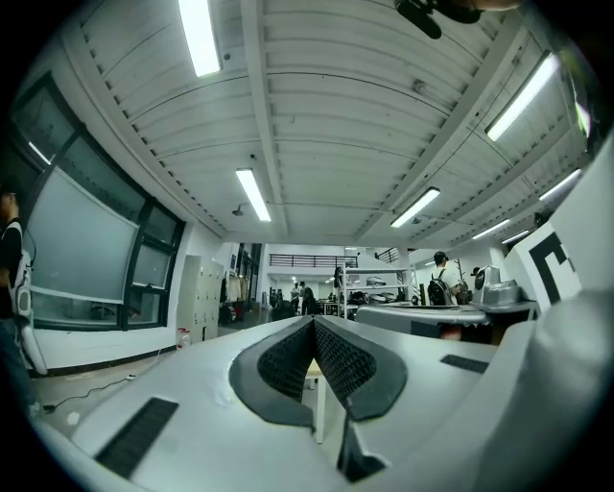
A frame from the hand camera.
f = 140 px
- the spot at <294, 150> depth from viewpoint: 1.54 metres.
- the spot at <390, 298> depth from viewpoint: 3.16 metres.
- the spot at <360, 184> depth from viewpoint: 2.05 metres.
- the spot at <203, 283> depth from viewpoint: 2.36 metres.
- the spot at <246, 184> depth from viewpoint: 1.59 metres.
